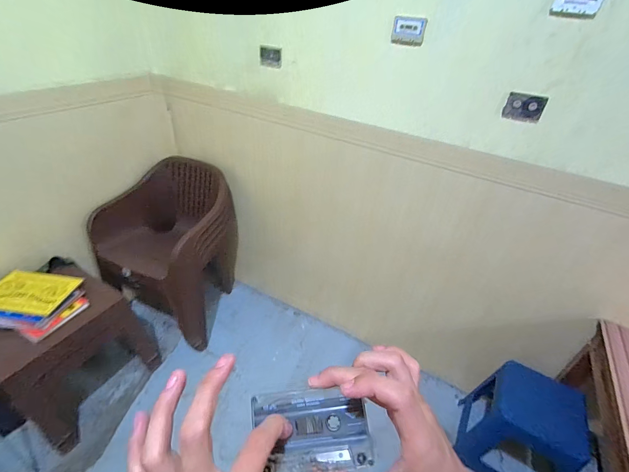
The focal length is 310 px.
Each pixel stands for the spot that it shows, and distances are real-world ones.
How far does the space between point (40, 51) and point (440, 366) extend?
2302mm

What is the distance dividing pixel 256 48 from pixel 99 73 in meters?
0.794

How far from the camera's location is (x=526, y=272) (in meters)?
1.304

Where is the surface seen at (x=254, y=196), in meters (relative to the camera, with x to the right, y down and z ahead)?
(-0.323, -0.214, 1.663)

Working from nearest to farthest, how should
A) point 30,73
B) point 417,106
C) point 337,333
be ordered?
1. point 417,106
2. point 30,73
3. point 337,333

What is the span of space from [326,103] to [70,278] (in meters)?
1.291

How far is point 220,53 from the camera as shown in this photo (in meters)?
1.350

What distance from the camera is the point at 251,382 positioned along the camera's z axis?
158.3 cm

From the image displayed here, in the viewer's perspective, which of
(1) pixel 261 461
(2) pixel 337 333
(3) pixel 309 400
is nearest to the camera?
(1) pixel 261 461

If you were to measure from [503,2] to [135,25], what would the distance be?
1490mm

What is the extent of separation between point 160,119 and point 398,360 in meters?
1.846

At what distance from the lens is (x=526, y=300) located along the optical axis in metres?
1.347

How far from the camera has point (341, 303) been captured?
1876 mm

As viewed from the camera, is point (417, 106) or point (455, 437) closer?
point (417, 106)

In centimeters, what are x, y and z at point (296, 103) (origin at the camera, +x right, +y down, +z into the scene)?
(-7.5, -55.4, 129.1)

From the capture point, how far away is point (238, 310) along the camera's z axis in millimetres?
1864

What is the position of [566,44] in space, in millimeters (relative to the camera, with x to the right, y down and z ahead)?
(668, -506, 812)

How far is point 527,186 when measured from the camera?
1.055 metres

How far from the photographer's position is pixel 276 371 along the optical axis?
1617mm

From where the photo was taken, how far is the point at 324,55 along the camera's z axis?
1153 millimetres

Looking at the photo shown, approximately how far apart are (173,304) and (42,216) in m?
0.719

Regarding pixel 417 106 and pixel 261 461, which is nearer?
pixel 261 461

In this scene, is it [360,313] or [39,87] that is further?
[360,313]
